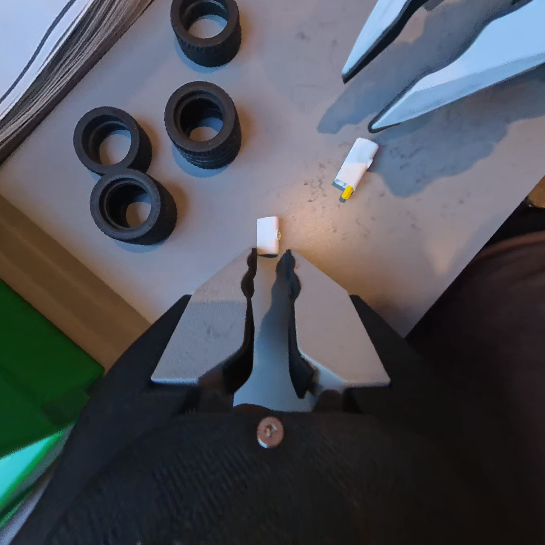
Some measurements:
Prompt: The grey worktop at [295, 88] is how far from the camera? Report lengths in centimeters. Number only.
Response: 15.5

Prompt: What distance is there between pixel [520, 47] and the grey worktop at [295, 88]? Report lengths in centimeters. Number only.
Response: 11.1

Prompt: From where the camera stands, is pixel [487, 76] or pixel [38, 311] closer?
Response: pixel [487, 76]

Prompt: depth of pixel [520, 47]
Report lengths in centimeters. Number only.
Response: 8.9

